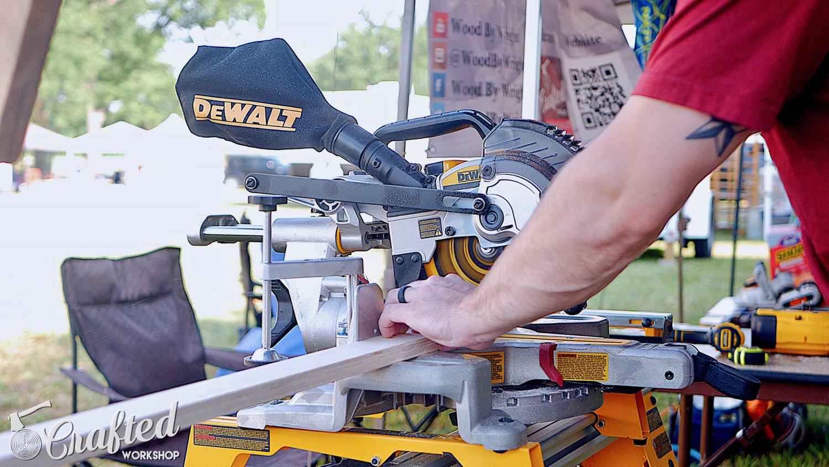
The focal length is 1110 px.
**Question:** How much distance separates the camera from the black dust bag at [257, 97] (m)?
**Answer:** 1.17 m.

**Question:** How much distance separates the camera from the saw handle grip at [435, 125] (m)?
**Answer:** 1.25 m.

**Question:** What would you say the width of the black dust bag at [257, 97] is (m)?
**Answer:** 0.12 m.

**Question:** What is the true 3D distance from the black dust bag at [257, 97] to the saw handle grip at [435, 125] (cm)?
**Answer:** 21 cm.

